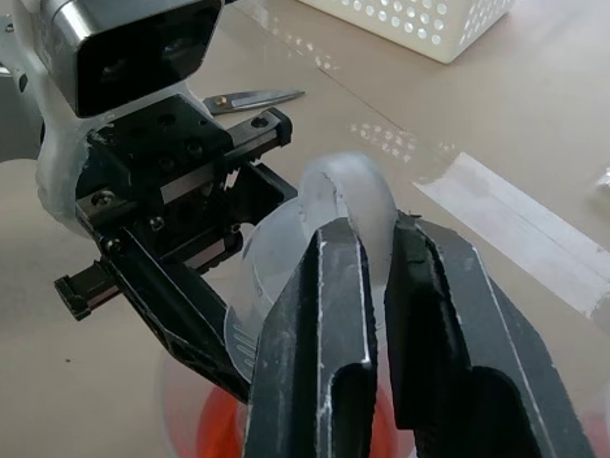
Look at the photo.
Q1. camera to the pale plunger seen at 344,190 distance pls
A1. approx. 93 millimetres

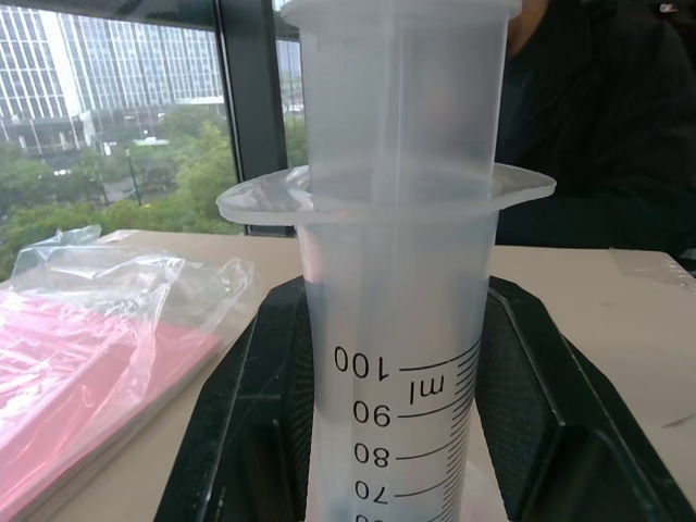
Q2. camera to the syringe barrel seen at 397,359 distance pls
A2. approx. 74 millimetres

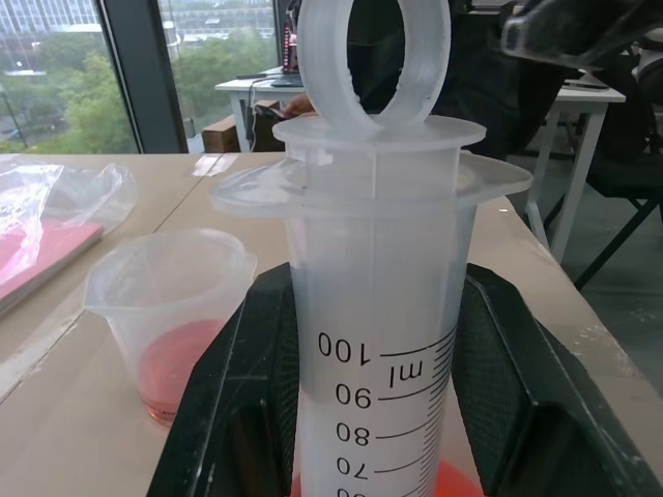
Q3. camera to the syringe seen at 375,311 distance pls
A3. approx. 74 millimetres

